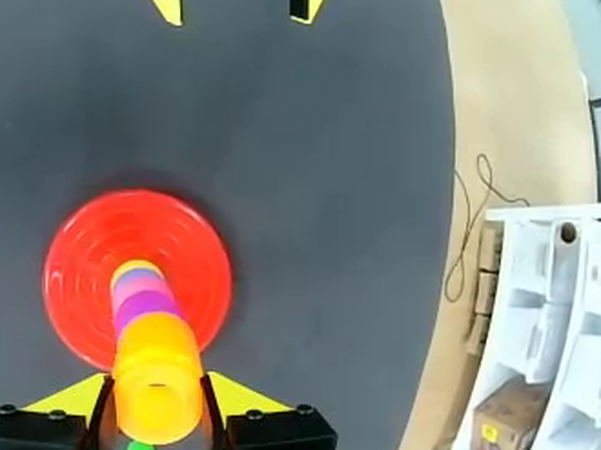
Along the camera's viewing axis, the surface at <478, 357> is 166.9 cm out.
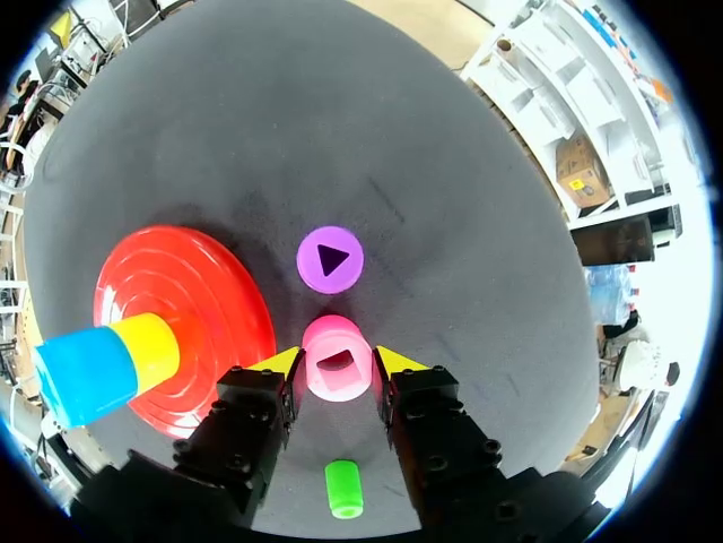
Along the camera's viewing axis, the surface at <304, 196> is 16.3 cm out.
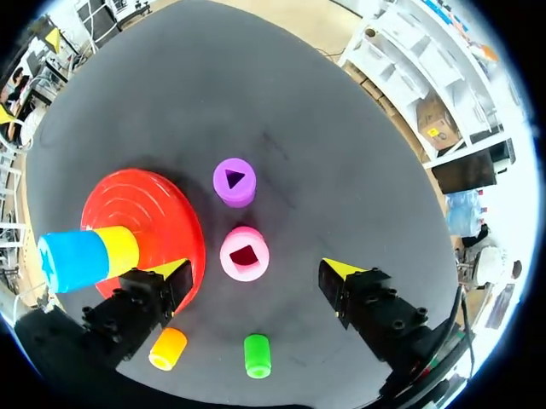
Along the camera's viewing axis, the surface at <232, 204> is 15.3 cm out.
